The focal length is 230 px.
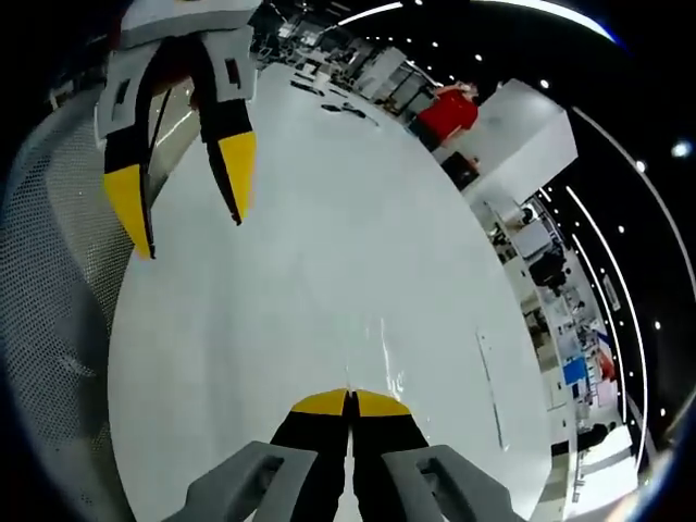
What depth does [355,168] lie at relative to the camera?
480mm

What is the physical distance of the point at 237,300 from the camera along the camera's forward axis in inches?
7.71

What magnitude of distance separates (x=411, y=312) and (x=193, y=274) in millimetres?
290

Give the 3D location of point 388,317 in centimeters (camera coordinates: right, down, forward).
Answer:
(5.3, 5.0, 30.0)

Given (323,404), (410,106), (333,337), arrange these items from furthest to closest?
(410,106) > (333,337) > (323,404)

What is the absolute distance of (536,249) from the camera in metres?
1.725

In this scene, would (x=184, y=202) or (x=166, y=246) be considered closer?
(x=166, y=246)

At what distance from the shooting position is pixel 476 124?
2.070m

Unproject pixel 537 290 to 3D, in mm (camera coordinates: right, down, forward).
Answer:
(1865, 111, 1701)

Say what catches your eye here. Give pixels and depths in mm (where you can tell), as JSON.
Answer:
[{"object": "table", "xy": [272, 283], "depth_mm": 227}, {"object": "chair", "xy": [49, 326]}]

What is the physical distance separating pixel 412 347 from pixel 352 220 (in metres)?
0.218

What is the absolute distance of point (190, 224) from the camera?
19.8 centimetres

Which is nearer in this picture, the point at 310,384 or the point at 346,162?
the point at 310,384

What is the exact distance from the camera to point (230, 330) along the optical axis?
17.8cm

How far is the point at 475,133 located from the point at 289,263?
305.6cm

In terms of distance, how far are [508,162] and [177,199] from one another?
283.5 centimetres

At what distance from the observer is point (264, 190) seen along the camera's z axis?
0.937 feet

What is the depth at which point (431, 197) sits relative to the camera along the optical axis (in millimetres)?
711
